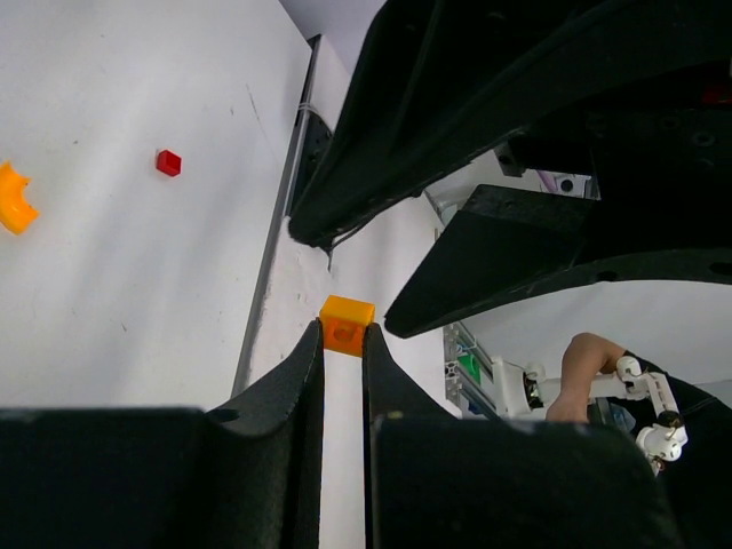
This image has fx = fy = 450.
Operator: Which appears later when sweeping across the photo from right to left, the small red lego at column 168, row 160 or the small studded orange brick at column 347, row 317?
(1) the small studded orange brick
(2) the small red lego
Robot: 2
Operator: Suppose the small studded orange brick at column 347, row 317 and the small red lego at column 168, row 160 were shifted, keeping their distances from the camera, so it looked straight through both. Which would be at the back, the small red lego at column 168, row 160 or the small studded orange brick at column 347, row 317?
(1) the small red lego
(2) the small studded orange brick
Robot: 1
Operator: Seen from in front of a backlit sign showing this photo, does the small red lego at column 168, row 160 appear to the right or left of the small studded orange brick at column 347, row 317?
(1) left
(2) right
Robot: 1
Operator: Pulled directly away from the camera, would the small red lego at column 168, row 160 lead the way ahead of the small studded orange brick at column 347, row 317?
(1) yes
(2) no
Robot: 1
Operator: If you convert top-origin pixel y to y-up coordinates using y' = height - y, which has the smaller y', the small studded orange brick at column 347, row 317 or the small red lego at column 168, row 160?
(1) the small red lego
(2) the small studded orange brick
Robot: 2
